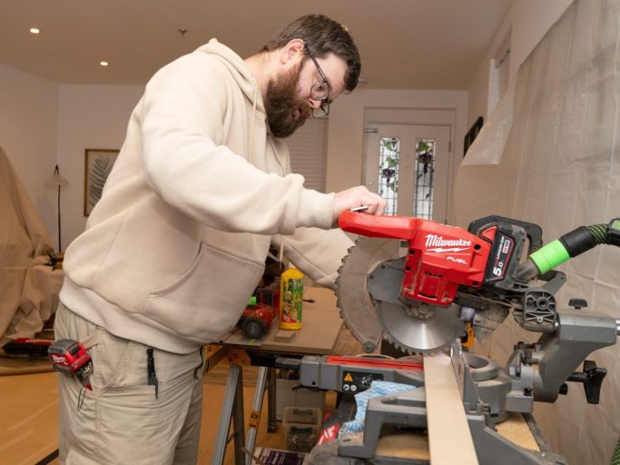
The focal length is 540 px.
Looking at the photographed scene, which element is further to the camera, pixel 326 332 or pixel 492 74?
pixel 492 74

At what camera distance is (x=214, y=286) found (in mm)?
1273

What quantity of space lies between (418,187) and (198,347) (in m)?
4.93

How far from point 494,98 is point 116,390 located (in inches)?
143

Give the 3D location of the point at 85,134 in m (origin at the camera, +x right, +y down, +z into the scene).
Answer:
(-2.63, -1.14, 6.40)

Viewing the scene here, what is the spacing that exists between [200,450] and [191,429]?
128 cm

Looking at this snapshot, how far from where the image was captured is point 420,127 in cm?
599

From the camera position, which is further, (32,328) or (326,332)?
(32,328)

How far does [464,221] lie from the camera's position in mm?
2468

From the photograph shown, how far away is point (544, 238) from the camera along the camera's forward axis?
5.69 feet

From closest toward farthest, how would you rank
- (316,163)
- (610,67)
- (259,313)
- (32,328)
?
1. (610,67)
2. (259,313)
3. (32,328)
4. (316,163)

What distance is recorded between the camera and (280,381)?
3.13 metres

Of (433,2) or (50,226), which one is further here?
(50,226)

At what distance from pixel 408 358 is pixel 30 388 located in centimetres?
325

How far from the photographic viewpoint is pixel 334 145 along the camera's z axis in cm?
601

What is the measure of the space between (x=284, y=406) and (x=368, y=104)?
12.5 feet

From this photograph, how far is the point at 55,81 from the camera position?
6239mm

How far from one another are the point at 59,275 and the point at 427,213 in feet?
12.4

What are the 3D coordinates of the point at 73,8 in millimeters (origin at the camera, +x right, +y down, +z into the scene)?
(-1675, -1588, 3879)

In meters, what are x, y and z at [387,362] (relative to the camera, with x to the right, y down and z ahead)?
(0.15, 0.26, 1.07)

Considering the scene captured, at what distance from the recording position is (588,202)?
4.56 ft

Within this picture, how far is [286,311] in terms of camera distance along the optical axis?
2.22m

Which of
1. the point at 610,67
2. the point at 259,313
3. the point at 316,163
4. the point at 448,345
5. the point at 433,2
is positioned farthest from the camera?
the point at 316,163
